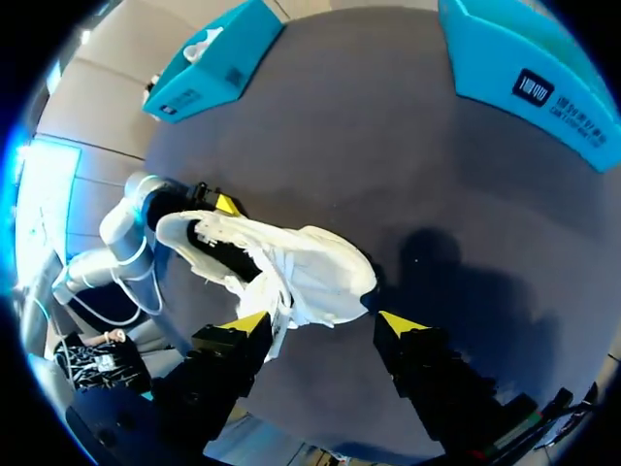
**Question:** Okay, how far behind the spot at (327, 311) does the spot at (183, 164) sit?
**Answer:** Approximately 21.3 cm

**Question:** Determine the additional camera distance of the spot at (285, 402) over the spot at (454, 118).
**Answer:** Approximately 7.0 cm

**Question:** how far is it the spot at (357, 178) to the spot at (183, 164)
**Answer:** Approximately 42.8 cm

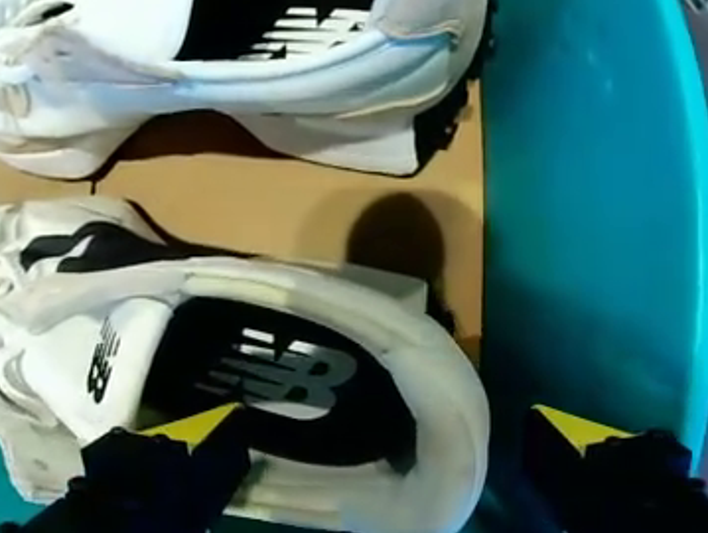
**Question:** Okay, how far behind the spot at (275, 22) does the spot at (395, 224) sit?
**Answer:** Approximately 4.2 cm

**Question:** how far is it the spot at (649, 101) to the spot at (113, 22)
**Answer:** Approximately 15.0 cm

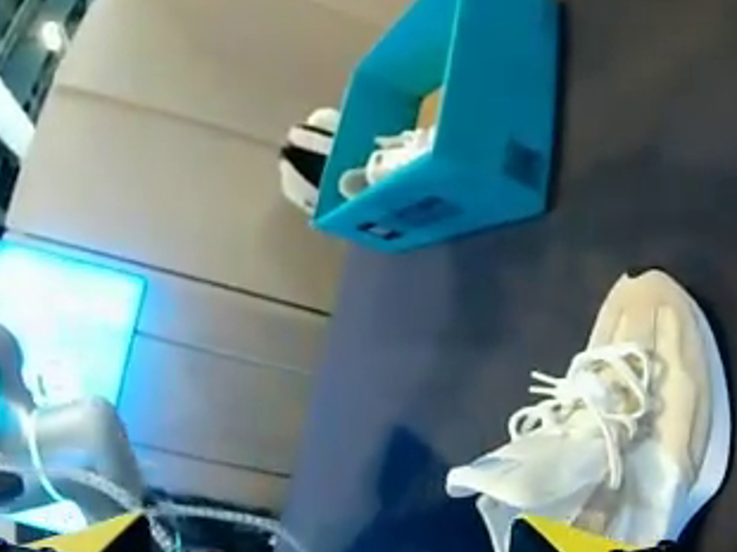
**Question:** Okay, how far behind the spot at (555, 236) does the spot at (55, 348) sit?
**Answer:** Approximately 109.1 cm

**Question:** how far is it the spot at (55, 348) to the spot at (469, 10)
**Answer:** Approximately 173.2 cm

